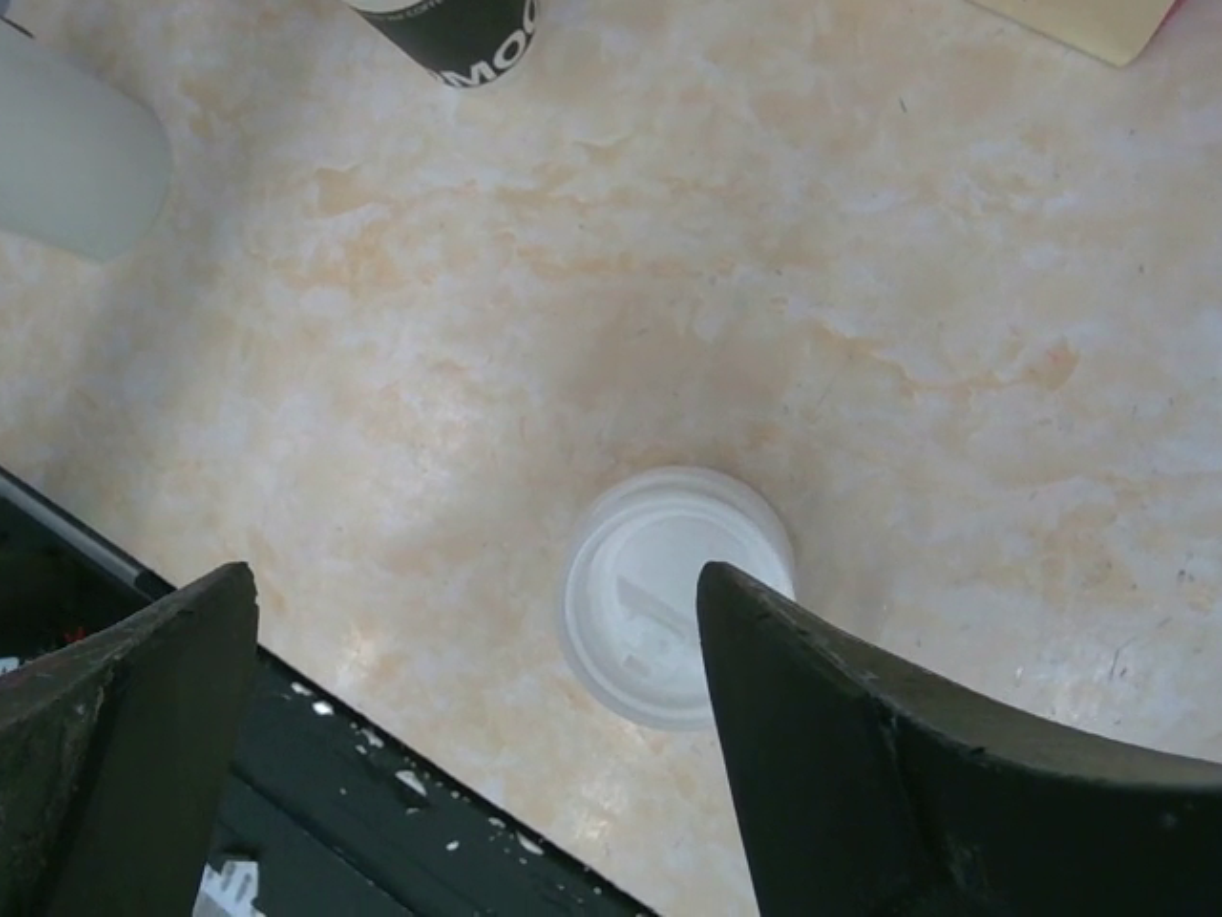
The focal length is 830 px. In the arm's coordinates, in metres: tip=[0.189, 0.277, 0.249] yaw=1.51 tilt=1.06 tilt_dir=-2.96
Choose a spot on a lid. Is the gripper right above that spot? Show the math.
Lid: pixel (680, 516)
Where the gripper would land: (674, 584)
Gap right in the picture ≈ 0.004 m
Gap up in the picture ≈ 0.025 m
Picture right, in the arm's axes = (cos(yaw), sin(yaw)) = (cos(1.51), sin(1.51)) = (0.061, 0.998)
Picture up, in the arm's axes = (-sin(yaw), cos(yaw)) = (-0.998, 0.061)
Move = gap right × picture right + gap up × picture up = 0.004 × (0.061, 0.998) + 0.025 × (-0.998, 0.061) = (-0.025, 0.006) m
New position = tip + move = (0.189, 0.277) + (-0.025, 0.006) = (0.164, 0.283) m
Distance to move = √((-0.025)² + 0.006²) = 0.026 m
Lined up (within 0.02 m)? 0.026 ≥ 0.02, so no
